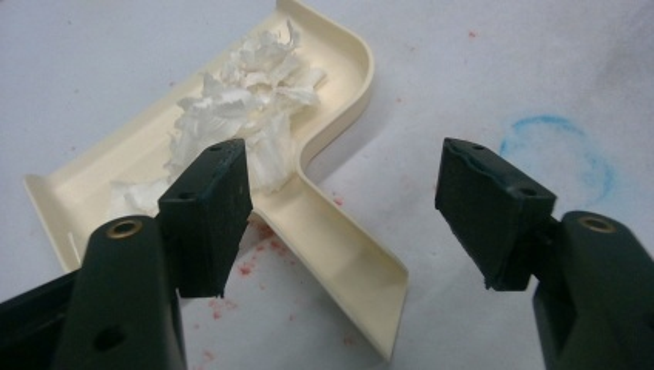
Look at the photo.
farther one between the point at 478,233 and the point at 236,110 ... The point at 236,110.
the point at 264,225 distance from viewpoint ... 6.1 inches.
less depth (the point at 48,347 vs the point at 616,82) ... The point at 48,347.
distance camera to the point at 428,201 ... 5.9 inches.
